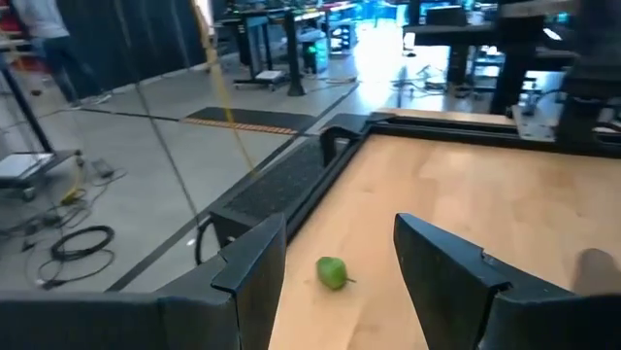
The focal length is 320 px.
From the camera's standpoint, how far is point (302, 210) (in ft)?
1.43

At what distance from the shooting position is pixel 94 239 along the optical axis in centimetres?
179.2

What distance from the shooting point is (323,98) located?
12.481 ft

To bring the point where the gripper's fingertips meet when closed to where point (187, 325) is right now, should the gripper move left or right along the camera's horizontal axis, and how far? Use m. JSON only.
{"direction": "left", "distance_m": 0.026}

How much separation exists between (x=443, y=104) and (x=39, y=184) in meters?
3.72

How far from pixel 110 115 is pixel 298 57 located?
8.063 ft

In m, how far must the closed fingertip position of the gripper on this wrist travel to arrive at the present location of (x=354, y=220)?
0.33

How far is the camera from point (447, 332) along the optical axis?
0.07m

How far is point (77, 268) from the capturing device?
62.65 inches

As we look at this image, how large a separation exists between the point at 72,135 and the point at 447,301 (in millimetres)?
4223

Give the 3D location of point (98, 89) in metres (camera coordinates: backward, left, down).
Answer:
(-4.526, 3.121, -1.282)

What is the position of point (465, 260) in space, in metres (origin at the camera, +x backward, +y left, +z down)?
(-0.071, -0.034, 0.018)

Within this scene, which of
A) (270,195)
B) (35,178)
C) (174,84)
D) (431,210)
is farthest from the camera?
(174,84)

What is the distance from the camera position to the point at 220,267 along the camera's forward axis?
6.7 cm

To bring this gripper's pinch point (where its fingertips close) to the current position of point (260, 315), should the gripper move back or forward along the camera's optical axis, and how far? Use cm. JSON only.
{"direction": "back", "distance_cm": 3.6}

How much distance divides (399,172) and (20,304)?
535 mm

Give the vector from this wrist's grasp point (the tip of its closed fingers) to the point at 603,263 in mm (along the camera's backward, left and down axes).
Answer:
(-142, -224, 50)

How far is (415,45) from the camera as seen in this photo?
115.6cm

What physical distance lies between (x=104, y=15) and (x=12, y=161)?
2.91 m

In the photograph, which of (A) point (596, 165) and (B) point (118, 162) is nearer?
(A) point (596, 165)

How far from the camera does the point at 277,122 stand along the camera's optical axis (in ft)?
10.56

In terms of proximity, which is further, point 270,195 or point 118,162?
point 118,162

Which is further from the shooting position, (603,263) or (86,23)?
(86,23)

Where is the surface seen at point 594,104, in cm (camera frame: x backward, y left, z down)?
(-50.7, -45.9, -12.0)

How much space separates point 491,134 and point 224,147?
2.47 meters

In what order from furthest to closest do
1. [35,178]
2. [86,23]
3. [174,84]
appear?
1. [174,84]
2. [86,23]
3. [35,178]

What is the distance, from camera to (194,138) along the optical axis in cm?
302.5
